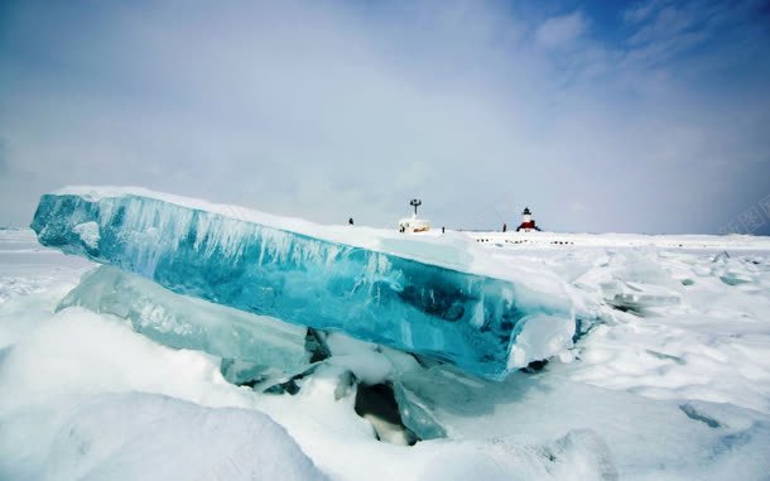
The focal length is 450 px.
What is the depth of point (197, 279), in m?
1.532
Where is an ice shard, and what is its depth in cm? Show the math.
Location: (308, 278)
Opposite edges: (35, 213), (569, 342)
Span in pixels = √((569 - 35)² + (342 - 213)²) = 549 px
True span ≈ 180.0 cm
Distance from the camera = focal length · true span / span in pixels = 450 · 180.0 / 549 = 147.5 cm
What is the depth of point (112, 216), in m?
1.610
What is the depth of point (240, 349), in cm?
155.0
